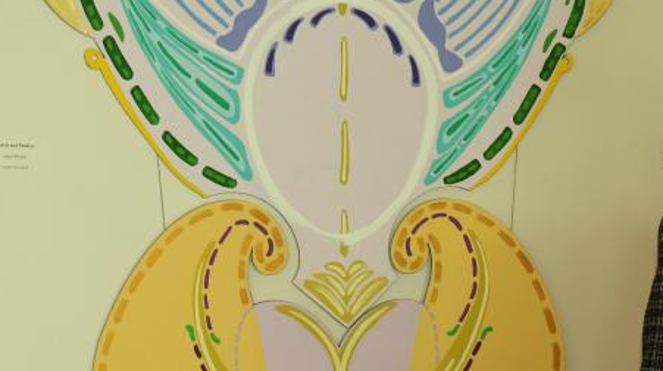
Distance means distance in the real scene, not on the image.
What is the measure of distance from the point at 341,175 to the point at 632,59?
25.8 inches

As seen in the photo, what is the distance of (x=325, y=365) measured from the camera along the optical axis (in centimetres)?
237

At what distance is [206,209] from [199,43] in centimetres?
30

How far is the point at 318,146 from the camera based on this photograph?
2.38 m

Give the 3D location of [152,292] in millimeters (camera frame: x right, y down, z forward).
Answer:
(-311, 186, 2287)

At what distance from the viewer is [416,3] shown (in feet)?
7.96

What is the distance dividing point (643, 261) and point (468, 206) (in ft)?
1.33

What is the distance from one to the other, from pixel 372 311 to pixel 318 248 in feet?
0.52

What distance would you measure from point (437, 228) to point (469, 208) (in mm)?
78

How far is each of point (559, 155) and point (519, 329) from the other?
13.8 inches

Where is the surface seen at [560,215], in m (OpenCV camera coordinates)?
(0.45, 0.06, 2.52)

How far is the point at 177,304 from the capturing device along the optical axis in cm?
230

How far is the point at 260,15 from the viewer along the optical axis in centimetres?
235

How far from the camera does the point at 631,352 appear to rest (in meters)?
2.56

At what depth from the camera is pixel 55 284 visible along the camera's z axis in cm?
225

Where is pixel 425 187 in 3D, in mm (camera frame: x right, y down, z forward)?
(178, 4, 2431)

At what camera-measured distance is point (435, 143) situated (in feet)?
7.99

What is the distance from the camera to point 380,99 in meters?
2.40
